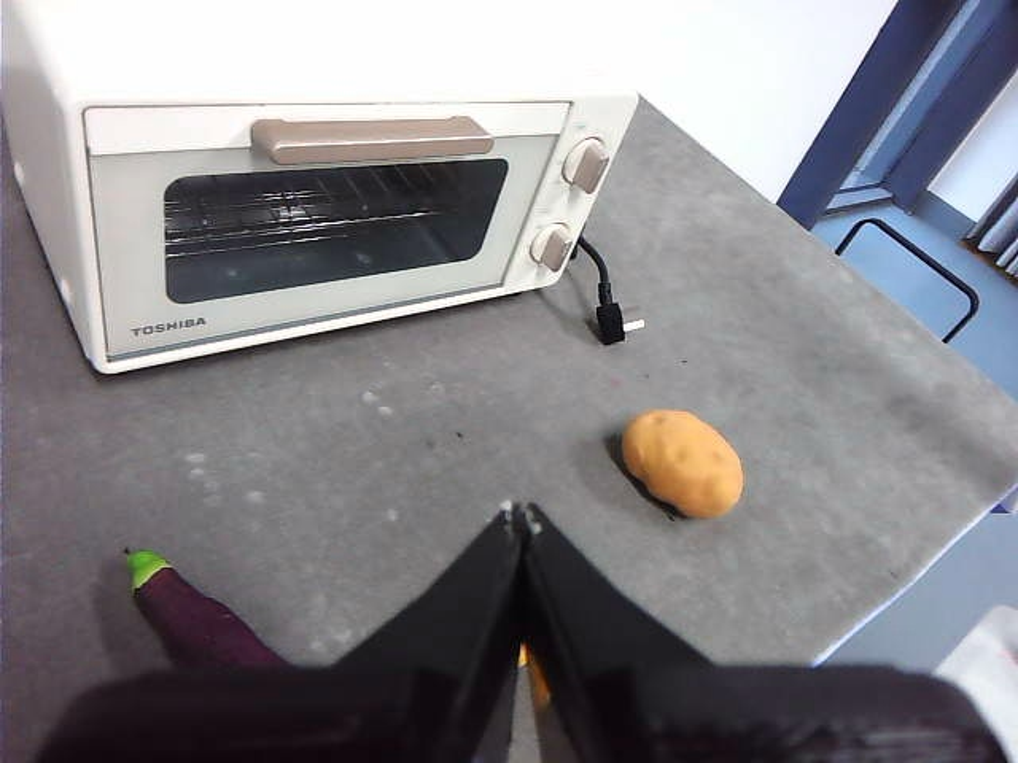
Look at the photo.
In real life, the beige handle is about 133 mm long.
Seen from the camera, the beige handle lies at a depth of 384 mm.
